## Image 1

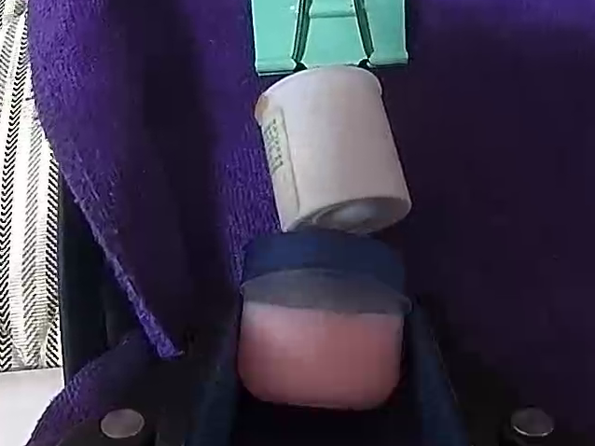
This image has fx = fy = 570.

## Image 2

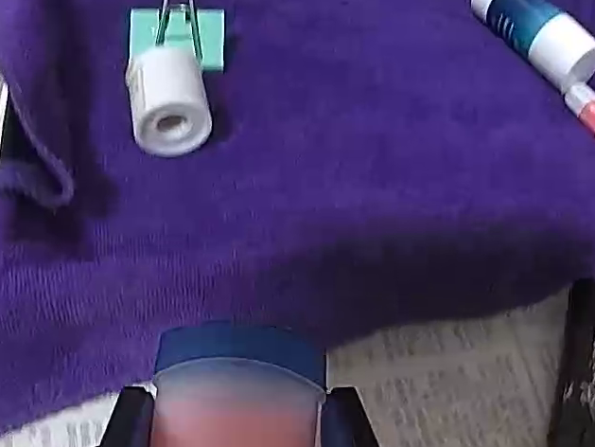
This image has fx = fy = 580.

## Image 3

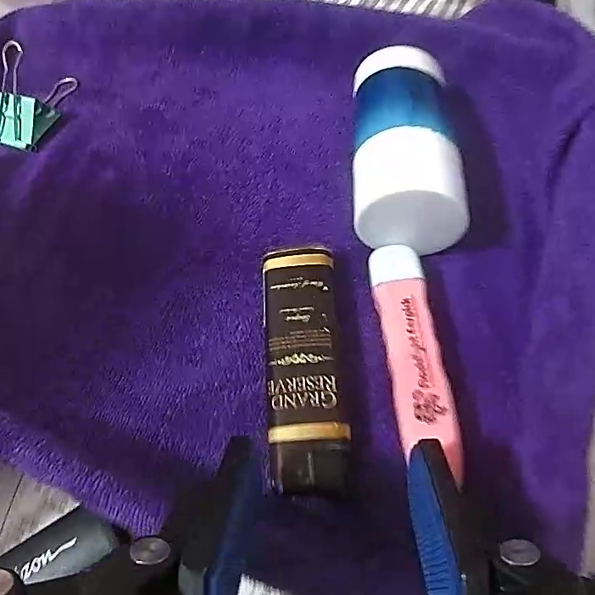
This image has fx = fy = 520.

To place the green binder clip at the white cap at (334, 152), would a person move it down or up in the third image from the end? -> Down
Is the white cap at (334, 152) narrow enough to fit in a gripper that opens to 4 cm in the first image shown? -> Yep
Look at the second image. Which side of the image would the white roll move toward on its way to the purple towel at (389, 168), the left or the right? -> Right
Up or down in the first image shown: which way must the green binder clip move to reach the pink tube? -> Down
